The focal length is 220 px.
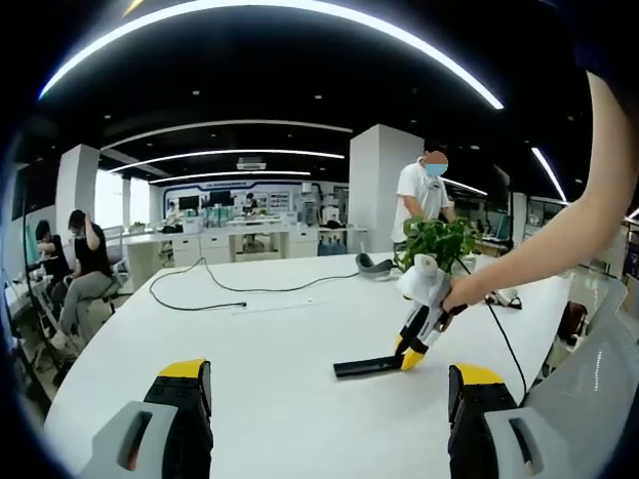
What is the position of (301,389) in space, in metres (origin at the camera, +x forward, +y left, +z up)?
(0.290, 0.034, -0.241)

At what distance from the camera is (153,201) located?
15.988 ft

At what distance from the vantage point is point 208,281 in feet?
2.63

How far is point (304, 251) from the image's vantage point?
2.88m

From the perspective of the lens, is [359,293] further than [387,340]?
Yes

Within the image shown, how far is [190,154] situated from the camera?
4.13 meters

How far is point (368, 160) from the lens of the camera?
317.3 cm

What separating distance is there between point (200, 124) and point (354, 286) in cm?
383.7

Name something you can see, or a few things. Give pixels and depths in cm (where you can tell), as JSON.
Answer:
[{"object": "green leafy plant", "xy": [437, 244], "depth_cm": 71.7}, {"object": "black cable", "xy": [233, 289]}]

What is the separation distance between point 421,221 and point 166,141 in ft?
15.87

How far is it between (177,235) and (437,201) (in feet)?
9.69

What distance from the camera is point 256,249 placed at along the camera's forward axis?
4.73 m

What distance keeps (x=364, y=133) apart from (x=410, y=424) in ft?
12.06

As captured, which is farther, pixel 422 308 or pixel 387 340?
pixel 387 340

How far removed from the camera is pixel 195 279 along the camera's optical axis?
82.3 centimetres

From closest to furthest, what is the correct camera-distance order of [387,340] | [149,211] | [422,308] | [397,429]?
[397,429] → [422,308] → [387,340] → [149,211]

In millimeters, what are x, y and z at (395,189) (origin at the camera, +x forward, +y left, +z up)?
(3045, -1120, 767)

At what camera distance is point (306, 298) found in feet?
2.19
